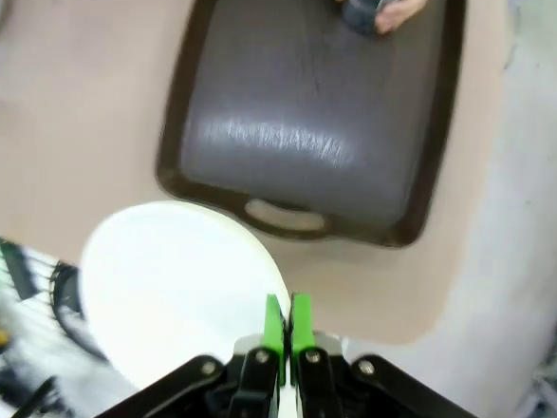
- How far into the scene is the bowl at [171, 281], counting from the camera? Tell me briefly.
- About 17.2 cm from the camera.
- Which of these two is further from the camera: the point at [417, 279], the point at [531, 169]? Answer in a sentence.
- The point at [531, 169] is deeper.
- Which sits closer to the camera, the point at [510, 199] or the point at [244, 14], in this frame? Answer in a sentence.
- The point at [244, 14] sits closer.
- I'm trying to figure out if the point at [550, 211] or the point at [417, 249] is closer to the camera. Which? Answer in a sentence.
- The point at [417, 249] is closer.
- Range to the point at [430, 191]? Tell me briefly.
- 33.3 cm, roughly.
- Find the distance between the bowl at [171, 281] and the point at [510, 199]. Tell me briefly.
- Straight line: 143.8 cm.
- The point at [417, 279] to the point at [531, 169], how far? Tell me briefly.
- About 123.1 cm.
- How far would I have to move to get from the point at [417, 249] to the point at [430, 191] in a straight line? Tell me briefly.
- Around 7.2 cm, point to point.
